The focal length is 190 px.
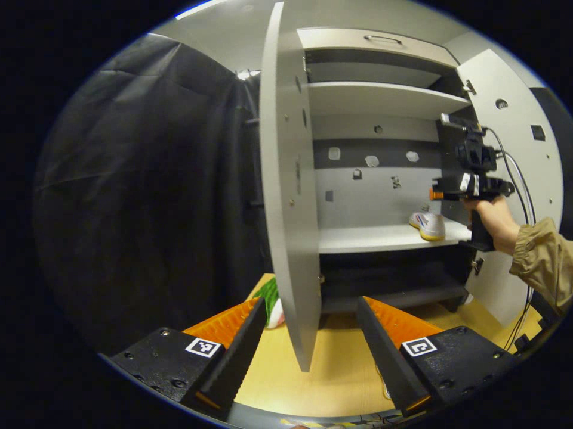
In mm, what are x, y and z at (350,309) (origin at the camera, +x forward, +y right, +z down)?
(417, 157, 281)

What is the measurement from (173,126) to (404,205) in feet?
2.65

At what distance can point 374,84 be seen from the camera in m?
0.29

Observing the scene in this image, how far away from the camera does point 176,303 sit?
1.671 feet

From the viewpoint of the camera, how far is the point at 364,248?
385mm

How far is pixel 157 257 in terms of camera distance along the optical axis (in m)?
0.48

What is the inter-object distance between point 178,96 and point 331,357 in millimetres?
1012

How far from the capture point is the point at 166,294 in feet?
1.57

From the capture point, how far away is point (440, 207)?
479 mm

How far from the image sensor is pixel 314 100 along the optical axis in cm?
39.4

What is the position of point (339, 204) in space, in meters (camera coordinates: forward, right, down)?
(0.554, 0.157, -0.036)

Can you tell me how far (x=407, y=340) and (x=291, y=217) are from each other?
157mm

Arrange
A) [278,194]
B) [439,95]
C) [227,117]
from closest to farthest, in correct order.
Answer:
1. [278,194]
2. [439,95]
3. [227,117]

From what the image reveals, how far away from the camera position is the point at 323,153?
524mm

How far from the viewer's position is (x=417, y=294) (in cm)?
40.0

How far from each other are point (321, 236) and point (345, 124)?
375 mm

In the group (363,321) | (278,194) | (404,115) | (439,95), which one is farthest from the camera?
(404,115)

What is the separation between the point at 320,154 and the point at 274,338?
666mm

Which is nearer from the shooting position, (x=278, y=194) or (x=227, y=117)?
(x=278, y=194)

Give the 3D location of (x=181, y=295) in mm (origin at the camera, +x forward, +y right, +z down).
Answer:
(537, -378, 311)

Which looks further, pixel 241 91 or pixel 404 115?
pixel 241 91

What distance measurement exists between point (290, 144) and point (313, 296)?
0.911ft
